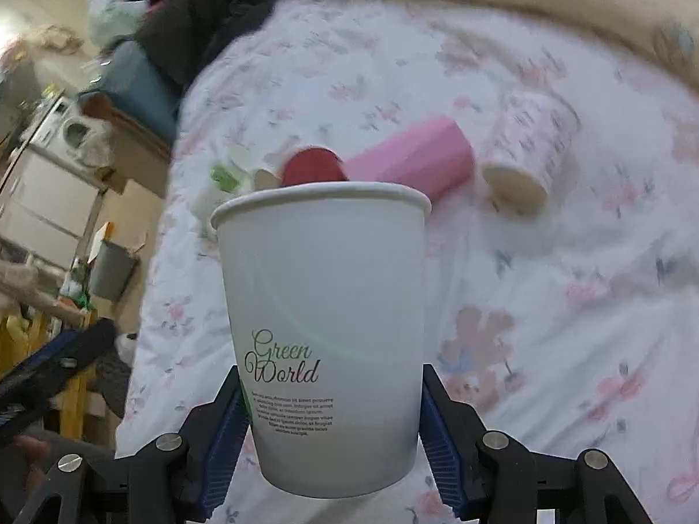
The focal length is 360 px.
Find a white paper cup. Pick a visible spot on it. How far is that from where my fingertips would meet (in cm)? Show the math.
Where the fingertips would meet: at (334, 380), depth ≈ 12.9 cm
White paper cup: at (322, 264), depth ≈ 8.2 cm
Forward = object depth − fingertip depth = 8.2 − 12.9 = -4.7 cm
Right of the fingertips ≈ -0.3 cm
Down from the fingertips ≈ -4.1 cm
Total distance = √(forward² + right² + down²) = √((-4.7)² + (-0.3)² + (-4.1)²) = 6.2 cm
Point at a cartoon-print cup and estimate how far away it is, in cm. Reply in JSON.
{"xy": [537, 126], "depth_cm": 19.4}
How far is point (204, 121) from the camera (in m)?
0.522
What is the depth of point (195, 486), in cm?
6.5
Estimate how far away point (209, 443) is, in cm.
7.7
